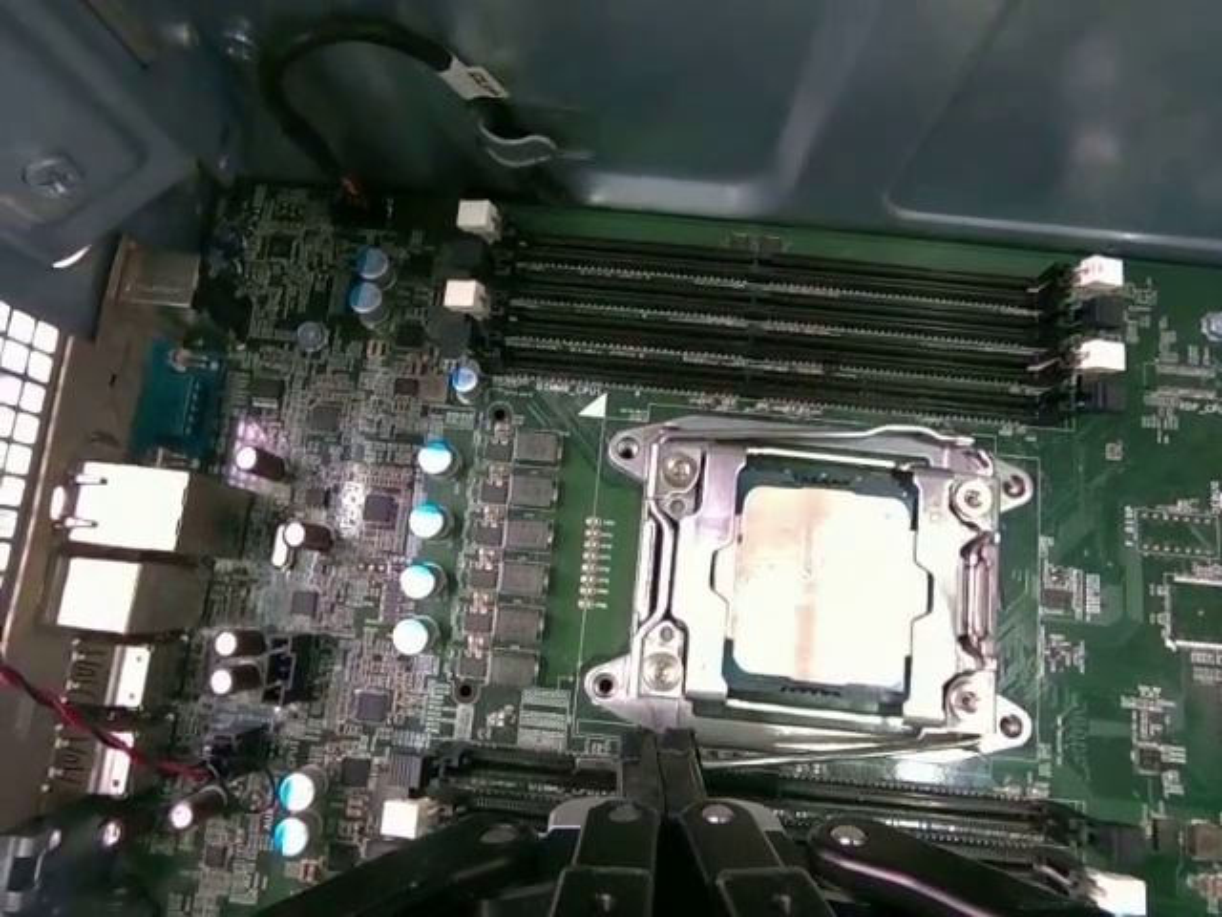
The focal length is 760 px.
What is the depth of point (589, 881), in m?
0.09
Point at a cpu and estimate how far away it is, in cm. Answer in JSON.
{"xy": [821, 577], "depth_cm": 17.2}
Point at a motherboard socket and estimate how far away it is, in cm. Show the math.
Location: (661, 554)
Edges: (636, 591), (999, 591)
Size in the image = 999 - 636 = 363 px
True size ≈ 8.4 cm
Depth = focal length · true size / size in the image = 760 · 8.4 / 363 = 17.6 cm
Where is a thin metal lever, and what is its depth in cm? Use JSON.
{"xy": [841, 746], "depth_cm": 17.2}
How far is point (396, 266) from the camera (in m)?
0.19
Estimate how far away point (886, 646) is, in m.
0.17
